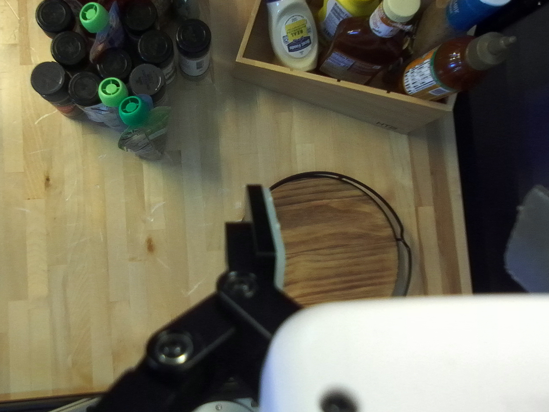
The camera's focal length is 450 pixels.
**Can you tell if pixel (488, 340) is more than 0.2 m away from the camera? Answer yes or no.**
no

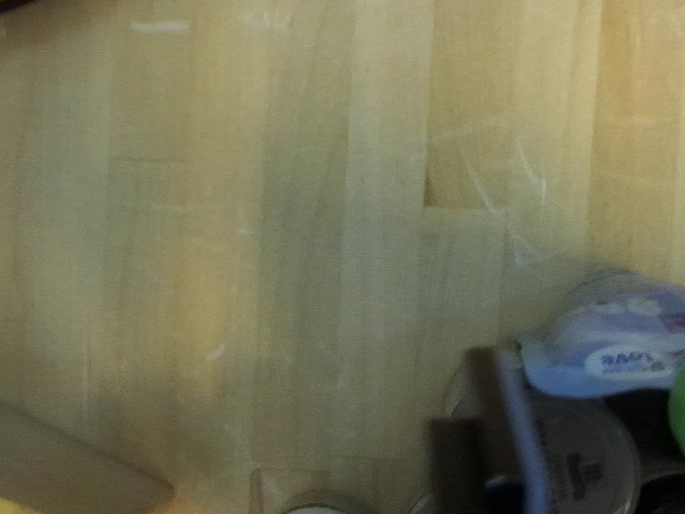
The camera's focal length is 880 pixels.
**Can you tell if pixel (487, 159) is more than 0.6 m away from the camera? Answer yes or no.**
no

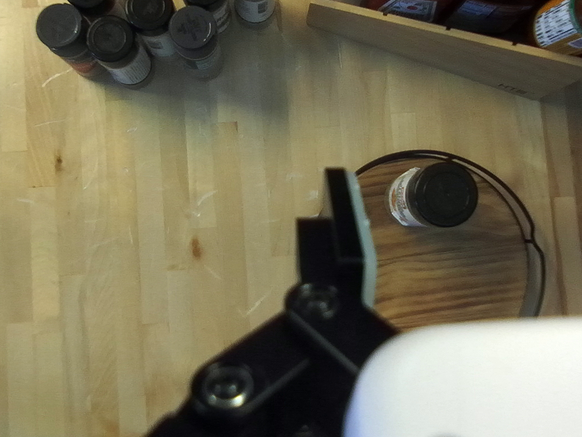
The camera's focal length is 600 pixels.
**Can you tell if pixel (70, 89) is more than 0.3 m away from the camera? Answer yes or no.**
yes

